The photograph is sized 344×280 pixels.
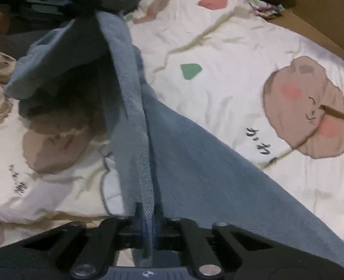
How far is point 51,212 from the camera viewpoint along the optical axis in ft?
0.845

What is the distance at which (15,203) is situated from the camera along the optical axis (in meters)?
0.284

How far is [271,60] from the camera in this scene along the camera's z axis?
35.1cm

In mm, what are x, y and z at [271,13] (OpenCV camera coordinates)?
(291, -362, 484)

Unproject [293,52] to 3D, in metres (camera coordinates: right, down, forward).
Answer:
(0.246, -0.178, 0.352)

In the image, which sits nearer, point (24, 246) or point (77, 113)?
point (24, 246)

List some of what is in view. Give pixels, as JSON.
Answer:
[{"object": "jeans", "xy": [197, 169]}]

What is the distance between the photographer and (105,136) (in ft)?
1.054

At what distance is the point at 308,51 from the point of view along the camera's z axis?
34.7 cm

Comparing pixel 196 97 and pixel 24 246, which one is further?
pixel 196 97

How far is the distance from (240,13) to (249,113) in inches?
12.58

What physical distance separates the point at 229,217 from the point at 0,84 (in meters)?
0.672

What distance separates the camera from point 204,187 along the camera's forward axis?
0.799ft

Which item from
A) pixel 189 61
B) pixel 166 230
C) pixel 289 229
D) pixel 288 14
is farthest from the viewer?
pixel 288 14

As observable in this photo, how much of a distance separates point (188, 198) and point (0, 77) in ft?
2.061

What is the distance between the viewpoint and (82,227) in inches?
3.04

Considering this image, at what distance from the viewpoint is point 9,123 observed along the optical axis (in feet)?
1.386
